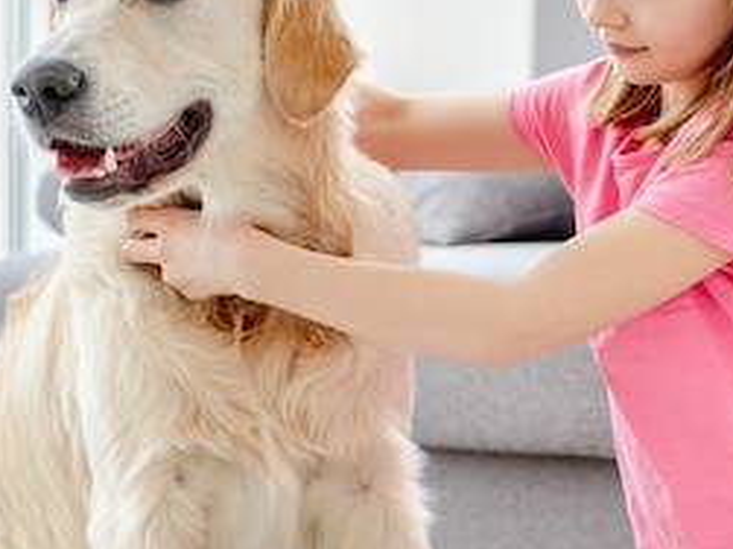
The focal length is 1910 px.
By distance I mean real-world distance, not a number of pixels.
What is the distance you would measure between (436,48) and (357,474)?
2.05 m

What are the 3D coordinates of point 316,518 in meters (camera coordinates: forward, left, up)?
(1.76, 0.05, -0.22)

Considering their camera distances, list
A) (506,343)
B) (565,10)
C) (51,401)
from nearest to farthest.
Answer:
1. (506,343)
2. (51,401)
3. (565,10)

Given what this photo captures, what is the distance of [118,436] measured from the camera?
1687mm

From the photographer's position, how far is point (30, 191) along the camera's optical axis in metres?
3.93

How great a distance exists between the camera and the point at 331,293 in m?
1.58

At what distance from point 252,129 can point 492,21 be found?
2.04m

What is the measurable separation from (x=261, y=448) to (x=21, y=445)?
12.0 inches

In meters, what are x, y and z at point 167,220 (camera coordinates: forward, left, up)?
(1.68, 0.17, 0.05)

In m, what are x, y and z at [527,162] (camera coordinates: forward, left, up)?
(1.92, -0.16, 0.11)

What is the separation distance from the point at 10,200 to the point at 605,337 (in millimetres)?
2487

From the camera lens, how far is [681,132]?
5.19ft

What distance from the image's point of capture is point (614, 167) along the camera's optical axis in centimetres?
170

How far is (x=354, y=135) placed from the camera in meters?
1.87

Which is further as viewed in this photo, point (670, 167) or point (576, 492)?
point (576, 492)

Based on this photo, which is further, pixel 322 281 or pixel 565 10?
pixel 565 10

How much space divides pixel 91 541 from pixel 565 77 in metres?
0.63

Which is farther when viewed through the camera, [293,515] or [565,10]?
[565,10]

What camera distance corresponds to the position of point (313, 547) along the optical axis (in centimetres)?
178

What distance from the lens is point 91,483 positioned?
178cm

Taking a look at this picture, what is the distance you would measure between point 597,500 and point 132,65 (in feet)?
2.53

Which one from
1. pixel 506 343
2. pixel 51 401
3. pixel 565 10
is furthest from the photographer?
pixel 565 10

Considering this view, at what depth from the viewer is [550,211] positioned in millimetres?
2648
